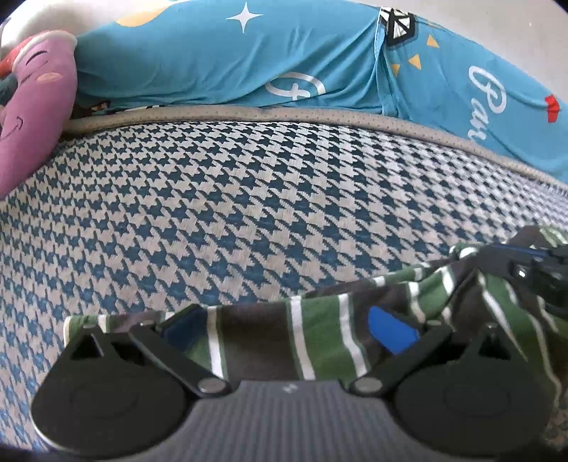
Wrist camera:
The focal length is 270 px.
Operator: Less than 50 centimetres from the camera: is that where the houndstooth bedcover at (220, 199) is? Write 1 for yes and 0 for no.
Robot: 1
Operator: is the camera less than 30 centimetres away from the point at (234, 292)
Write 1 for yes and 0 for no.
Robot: 1
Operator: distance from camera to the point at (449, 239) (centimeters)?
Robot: 20.2 centimetres from the camera.
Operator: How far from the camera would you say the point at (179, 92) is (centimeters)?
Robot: 31.3 centimetres.
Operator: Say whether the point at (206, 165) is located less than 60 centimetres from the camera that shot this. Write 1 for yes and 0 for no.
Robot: 1
